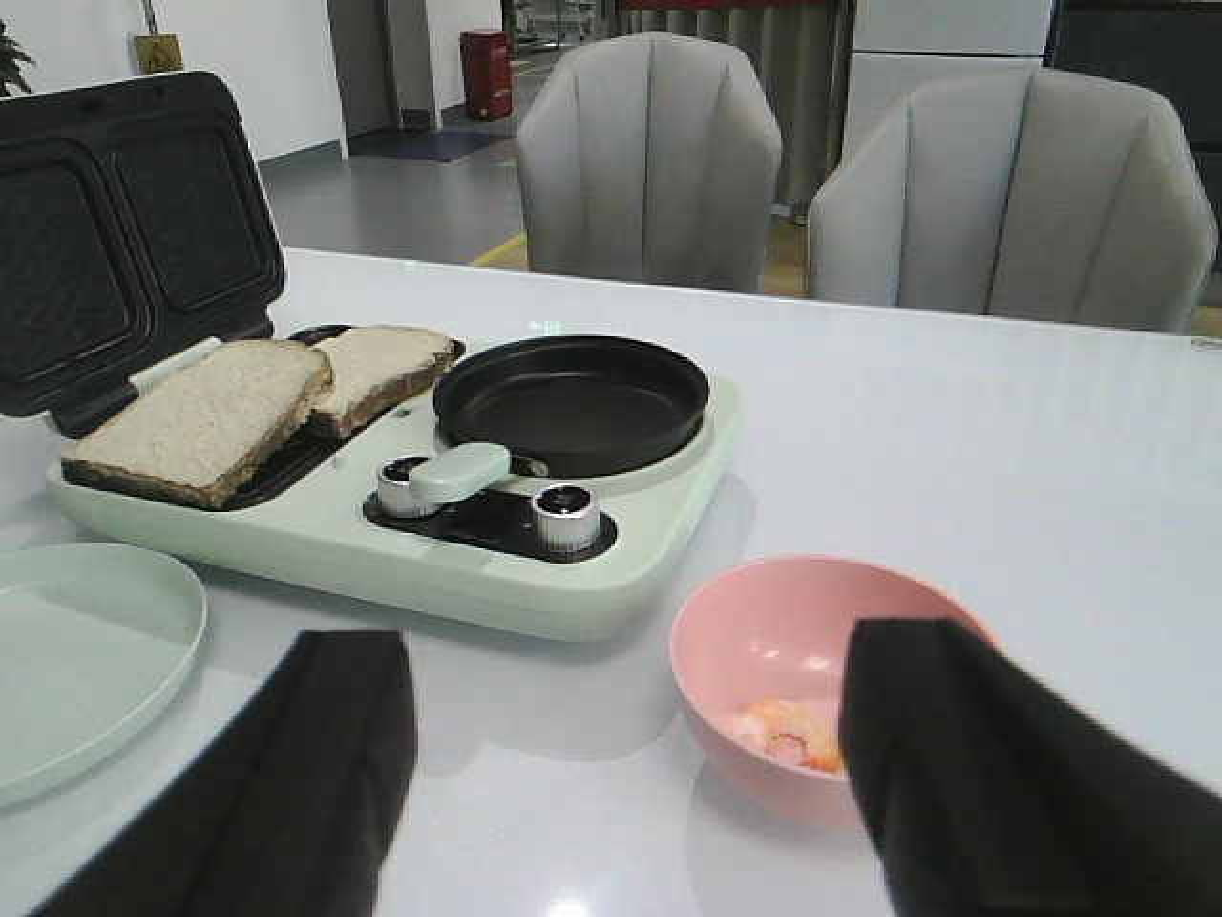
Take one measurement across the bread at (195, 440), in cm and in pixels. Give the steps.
True size ≈ 13.4 cm
Endpoints: (125, 492), (318, 351)
Size in pixels = √((318 − 125)² + (492 − 351)²) = 239 px
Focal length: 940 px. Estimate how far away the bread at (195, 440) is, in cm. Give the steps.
Distance = focal length × true size ÷ size in pixels = 940 × 13.4 ÷ 239 = 52.7 cm
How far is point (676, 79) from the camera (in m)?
1.769
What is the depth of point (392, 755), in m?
0.097
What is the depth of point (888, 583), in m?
0.421
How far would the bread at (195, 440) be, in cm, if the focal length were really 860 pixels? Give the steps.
Distance = focal length × true size ÷ size in pixels = 860 × 13.4 ÷ 239 = 48.2 cm
